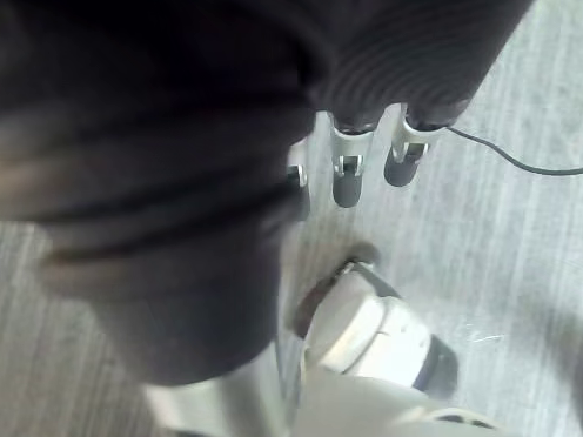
Between the surface at [225, 253] and the surface at [372, 180], the more distant from the lens is the surface at [372, 180].
From where the picture was taken, the surface at [529, 295] is about 0.538m away.
The distance from the camera to the surface at [571, 113] is 0.577m.
In this image, the depth of the surface at [329, 280] is roughly 0.548m.
